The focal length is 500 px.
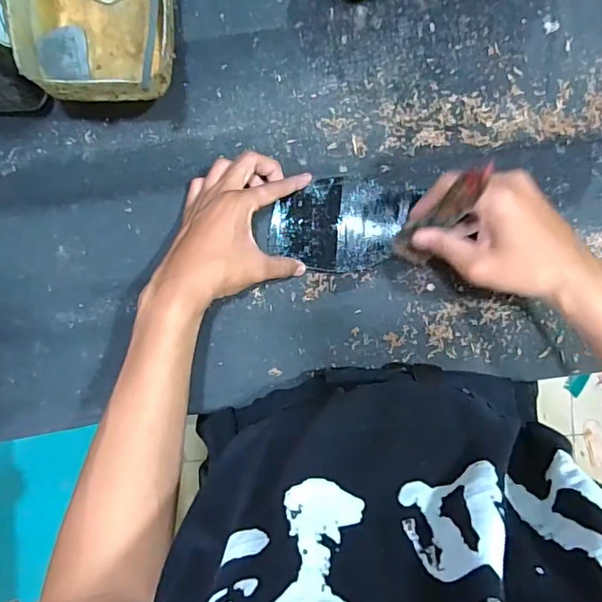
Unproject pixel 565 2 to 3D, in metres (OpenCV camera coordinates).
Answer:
(0.256, -0.288, 0.474)

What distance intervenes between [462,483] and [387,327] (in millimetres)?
227

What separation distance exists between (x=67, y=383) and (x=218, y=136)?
0.285 metres

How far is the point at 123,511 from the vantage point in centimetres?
35.0

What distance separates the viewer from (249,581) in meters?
0.228

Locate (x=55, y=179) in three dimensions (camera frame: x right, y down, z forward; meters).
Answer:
(-0.243, -0.121, 0.490)

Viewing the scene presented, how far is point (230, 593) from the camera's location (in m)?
0.230

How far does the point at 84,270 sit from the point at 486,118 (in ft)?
1.395

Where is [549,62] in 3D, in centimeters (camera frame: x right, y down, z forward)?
(24.9, -23.9, 49.2)

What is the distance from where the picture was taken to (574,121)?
0.497 m

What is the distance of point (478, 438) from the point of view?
0.317 meters

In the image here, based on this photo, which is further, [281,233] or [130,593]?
[281,233]

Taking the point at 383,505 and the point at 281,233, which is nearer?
the point at 383,505

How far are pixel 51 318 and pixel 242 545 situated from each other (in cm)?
32.7

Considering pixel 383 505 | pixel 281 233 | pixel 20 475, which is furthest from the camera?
pixel 20 475

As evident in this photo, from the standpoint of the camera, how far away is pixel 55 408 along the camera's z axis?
1.595 ft

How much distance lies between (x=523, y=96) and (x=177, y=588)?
518 mm

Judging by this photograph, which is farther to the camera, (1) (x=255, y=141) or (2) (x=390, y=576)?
(1) (x=255, y=141)

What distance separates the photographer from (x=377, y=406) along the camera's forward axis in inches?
13.99

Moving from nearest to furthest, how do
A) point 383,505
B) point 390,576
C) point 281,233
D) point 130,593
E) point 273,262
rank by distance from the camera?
point 390,576 < point 383,505 < point 130,593 < point 273,262 < point 281,233

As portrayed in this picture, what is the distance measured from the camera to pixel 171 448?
380 mm

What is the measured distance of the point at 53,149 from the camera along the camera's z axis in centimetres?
50.1

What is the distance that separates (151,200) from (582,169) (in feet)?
1.383
